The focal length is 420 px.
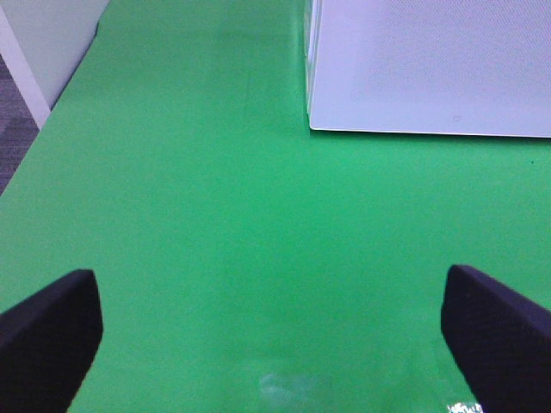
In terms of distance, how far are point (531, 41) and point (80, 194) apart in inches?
20.06

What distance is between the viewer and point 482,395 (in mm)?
105

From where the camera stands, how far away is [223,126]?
21.76 inches

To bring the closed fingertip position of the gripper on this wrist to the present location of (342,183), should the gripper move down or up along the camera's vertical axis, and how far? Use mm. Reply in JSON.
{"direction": "up", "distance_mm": 36}

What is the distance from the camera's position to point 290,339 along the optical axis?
366 mm

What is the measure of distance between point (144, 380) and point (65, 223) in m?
0.20

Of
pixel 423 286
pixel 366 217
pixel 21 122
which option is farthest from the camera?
pixel 21 122

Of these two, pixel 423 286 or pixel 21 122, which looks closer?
pixel 423 286

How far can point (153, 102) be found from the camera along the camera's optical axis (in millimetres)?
586

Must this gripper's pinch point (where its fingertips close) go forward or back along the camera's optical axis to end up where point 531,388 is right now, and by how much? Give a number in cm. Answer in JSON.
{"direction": "back", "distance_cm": 3.5}

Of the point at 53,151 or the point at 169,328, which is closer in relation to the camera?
the point at 169,328

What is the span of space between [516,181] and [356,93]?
0.677 ft

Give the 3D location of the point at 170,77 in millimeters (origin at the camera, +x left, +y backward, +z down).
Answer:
(152, -625, -161)

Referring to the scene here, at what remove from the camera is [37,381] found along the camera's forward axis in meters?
0.09

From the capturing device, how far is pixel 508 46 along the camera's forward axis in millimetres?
450

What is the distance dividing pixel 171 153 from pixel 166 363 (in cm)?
25.3

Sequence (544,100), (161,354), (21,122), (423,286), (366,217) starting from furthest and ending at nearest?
(21,122), (544,100), (366,217), (423,286), (161,354)

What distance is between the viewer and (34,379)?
0.09 m

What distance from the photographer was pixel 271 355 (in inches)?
14.05

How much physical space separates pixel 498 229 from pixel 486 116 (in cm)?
14.9

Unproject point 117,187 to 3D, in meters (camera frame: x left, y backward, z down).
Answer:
(0.177, -0.484, -0.001)

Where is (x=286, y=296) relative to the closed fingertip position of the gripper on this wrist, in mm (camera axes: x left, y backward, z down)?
(-11, -272, 69)

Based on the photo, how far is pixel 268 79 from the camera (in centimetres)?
61.9

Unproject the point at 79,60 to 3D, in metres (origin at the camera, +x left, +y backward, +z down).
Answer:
(0.301, -0.664, -0.197)

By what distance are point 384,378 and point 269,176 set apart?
0.24m

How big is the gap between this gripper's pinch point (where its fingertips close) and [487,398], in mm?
57

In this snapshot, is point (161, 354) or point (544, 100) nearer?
point (161, 354)
